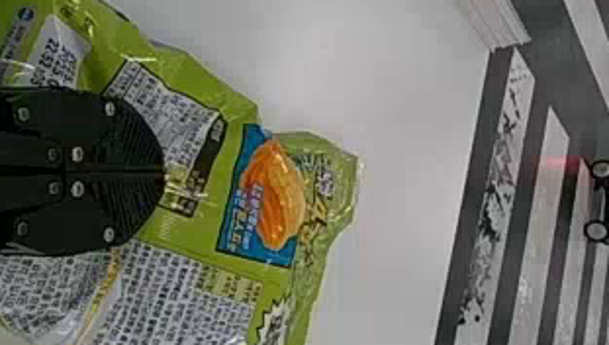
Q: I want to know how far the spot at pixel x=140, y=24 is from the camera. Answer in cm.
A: 22.7
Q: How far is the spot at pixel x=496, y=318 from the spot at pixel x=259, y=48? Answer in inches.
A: 104.6
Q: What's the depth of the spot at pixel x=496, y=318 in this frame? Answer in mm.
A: 2494
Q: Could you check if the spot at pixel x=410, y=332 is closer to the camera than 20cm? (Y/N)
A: N
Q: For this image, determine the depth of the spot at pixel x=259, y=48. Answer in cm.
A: 28.4
